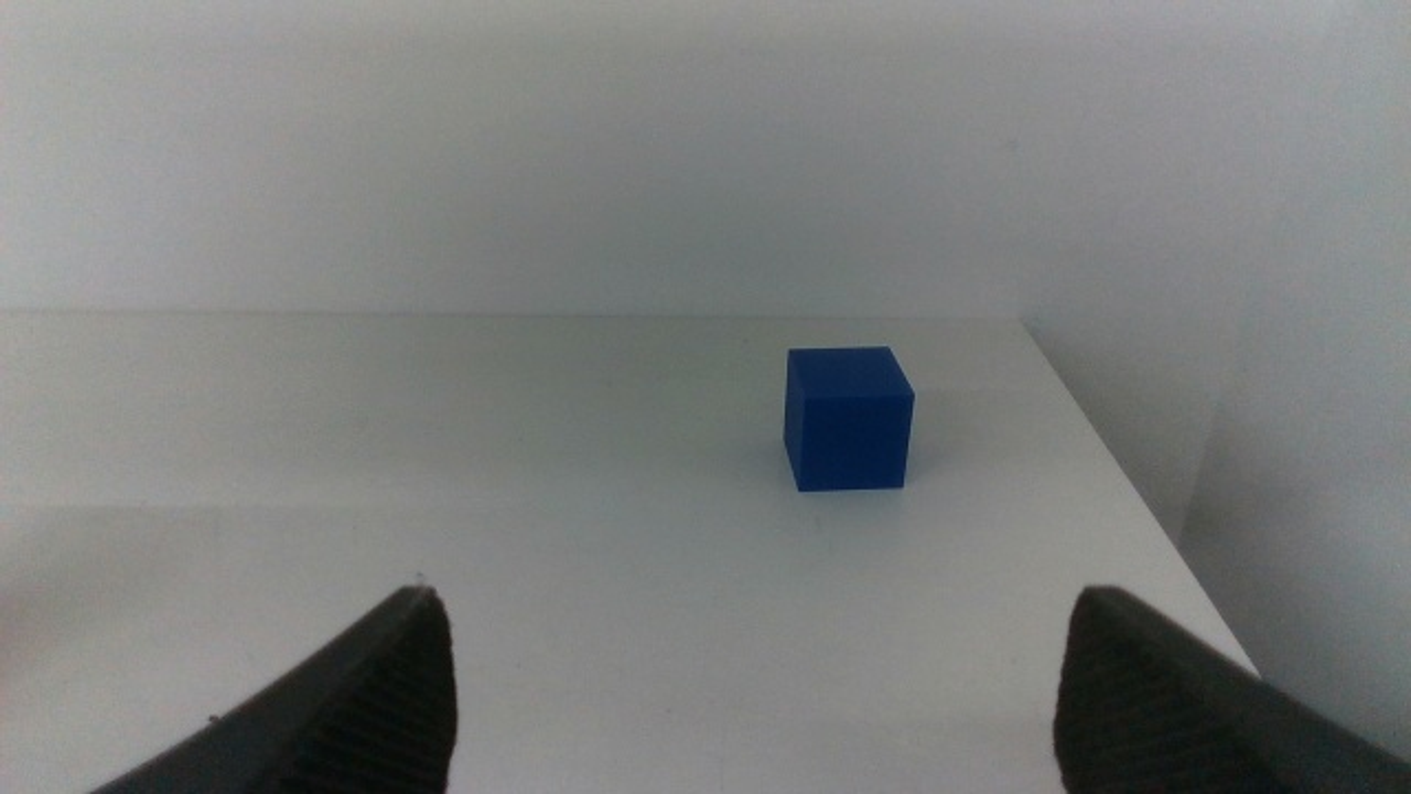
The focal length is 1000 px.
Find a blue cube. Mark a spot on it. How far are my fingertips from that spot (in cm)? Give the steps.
Where the fingertips would meet: at (761, 660), depth ≈ 11.9 cm
Blue cube: at (849, 398), depth ≈ 44.8 cm
Ahead = object depth − fingertip depth = 44.8 − 11.9 = 32.9 cm
Right of the fingertips ≈ 5.8 cm
Down from the fingertips ≈ -3.0 cm
Total distance = √(ahead² + right² + down²) = √(32.9² + 5.8² + (-3.0)²) = 33.5 cm
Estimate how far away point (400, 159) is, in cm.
60.7
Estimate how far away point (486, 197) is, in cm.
61.9
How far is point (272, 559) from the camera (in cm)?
41.5
